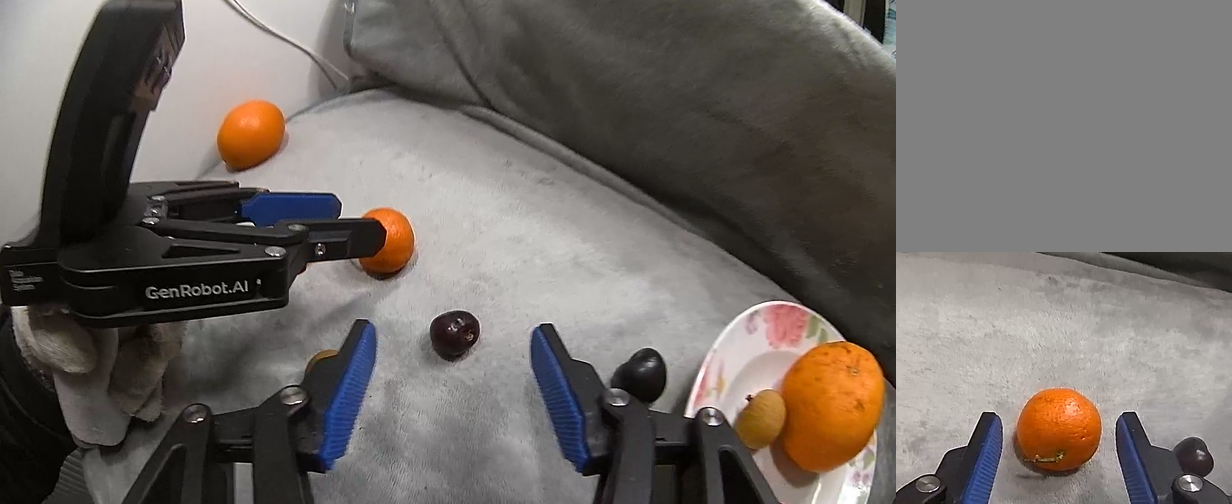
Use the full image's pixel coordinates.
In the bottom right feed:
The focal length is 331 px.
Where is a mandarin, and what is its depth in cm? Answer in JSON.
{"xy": [1059, 429], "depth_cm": 12.8}
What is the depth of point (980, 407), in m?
0.155
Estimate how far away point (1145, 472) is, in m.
0.085
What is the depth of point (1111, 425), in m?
0.166
